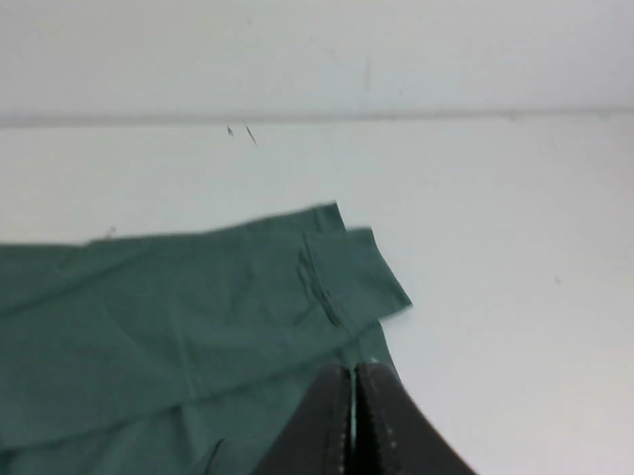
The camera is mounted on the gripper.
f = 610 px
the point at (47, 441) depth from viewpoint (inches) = 15.3
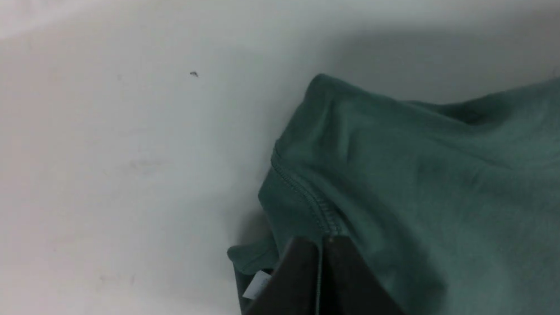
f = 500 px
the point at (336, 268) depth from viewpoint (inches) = 3.8
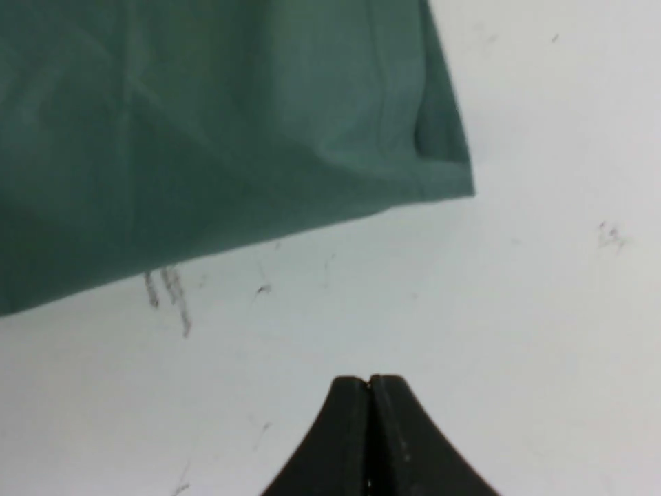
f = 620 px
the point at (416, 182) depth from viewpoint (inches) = 11.2
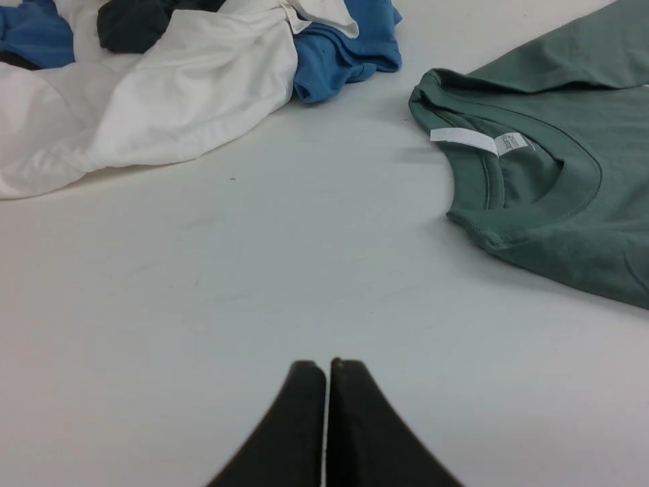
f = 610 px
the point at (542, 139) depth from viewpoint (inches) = 16.0
